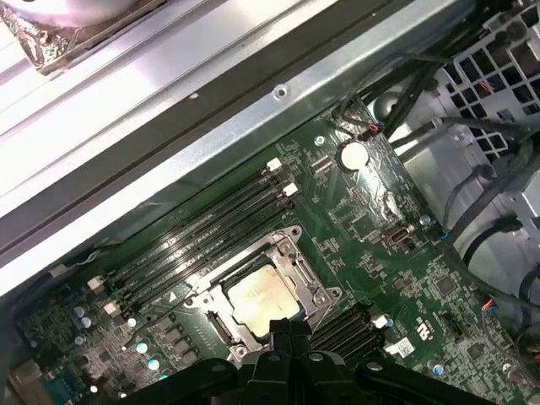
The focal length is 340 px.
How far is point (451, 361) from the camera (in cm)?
25.9
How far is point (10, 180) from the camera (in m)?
0.259
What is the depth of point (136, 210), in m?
0.103
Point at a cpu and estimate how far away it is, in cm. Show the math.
Location: (263, 295)
Endpoints: (237, 321), (285, 284)
Size in the image = sqrt((285 - 237)**2 + (321 - 284)**2) = 61 px
Actual size ~ 4.5 cm
Distance from the camera = focal length * actual size / size in the image = 340 * 4.5 / 61 = 25.1 cm
